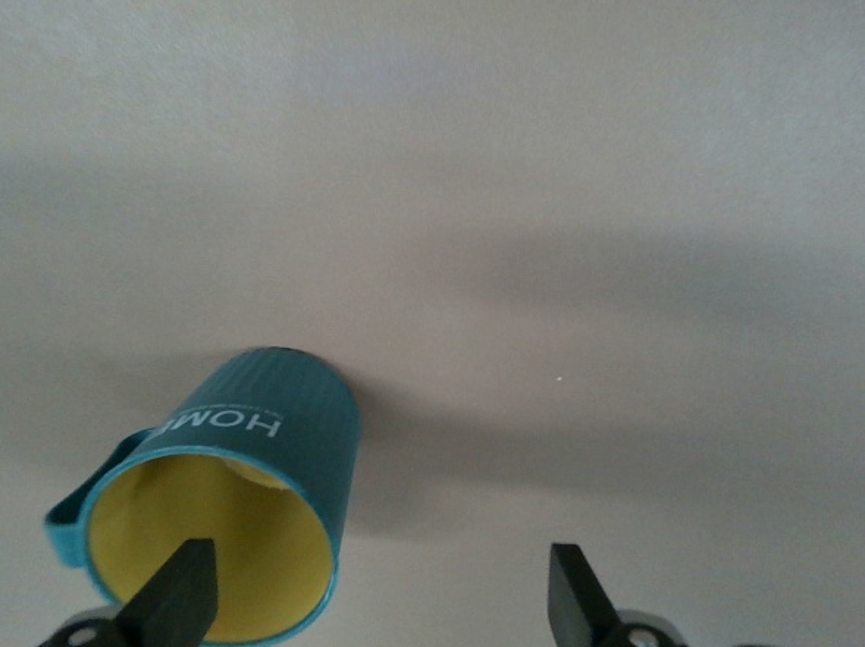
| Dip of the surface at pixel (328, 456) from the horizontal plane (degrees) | 89° |
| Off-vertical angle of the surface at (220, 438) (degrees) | 1° |
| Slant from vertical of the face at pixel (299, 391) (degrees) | 2° |
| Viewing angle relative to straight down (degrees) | 18° |
